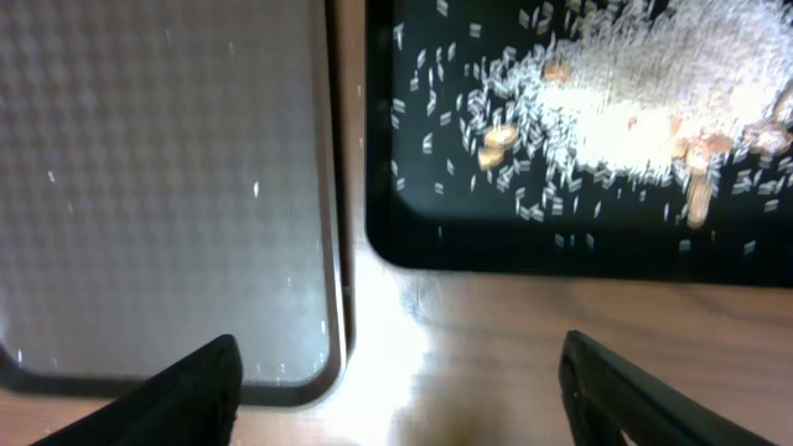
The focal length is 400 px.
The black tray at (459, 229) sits 7 in from the gripper's fingertips.
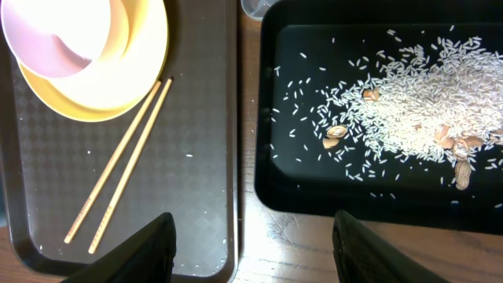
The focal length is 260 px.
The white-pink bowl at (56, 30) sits 13 in from the gripper's fingertips.
